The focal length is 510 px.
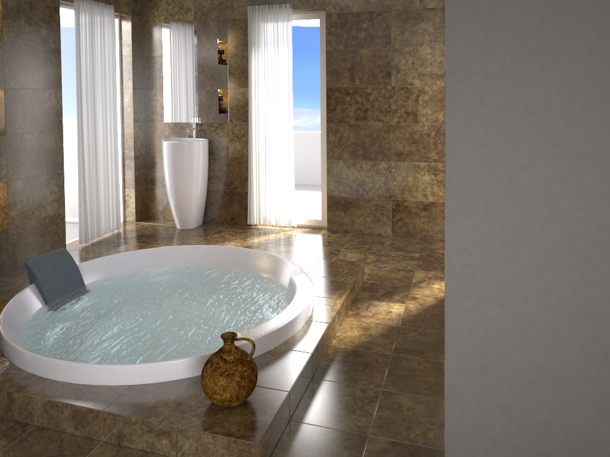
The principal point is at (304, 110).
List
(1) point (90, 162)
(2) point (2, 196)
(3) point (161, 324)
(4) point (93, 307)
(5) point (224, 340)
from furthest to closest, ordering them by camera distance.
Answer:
(1) point (90, 162) > (2) point (2, 196) > (4) point (93, 307) > (3) point (161, 324) > (5) point (224, 340)

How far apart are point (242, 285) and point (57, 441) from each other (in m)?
1.54

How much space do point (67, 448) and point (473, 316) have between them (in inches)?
72.8

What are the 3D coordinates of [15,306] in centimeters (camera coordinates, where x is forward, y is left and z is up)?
(292, 165, -111)

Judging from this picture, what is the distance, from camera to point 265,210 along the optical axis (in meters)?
5.21

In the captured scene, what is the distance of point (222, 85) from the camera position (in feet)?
17.6

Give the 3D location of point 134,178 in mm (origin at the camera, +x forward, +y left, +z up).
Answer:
(5498, 1816, -727)

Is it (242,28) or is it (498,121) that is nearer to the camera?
(498,121)

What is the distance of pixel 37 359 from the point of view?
2.30 meters

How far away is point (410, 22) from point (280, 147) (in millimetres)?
1751

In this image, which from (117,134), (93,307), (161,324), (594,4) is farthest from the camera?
(117,134)

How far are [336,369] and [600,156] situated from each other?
6.78 ft

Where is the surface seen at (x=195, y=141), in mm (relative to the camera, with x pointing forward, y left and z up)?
(5092, 1081, -314)

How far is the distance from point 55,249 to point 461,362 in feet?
14.0

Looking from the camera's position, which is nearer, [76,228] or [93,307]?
[93,307]

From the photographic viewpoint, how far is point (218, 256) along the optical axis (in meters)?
3.89

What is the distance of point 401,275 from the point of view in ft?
12.7

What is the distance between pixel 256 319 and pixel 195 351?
449mm

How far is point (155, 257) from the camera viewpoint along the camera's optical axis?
3.85 meters

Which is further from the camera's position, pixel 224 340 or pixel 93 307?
pixel 93 307

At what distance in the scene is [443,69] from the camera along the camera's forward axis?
4694 millimetres

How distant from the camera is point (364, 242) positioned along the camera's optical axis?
15.4ft

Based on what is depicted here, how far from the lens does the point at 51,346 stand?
2.64 metres
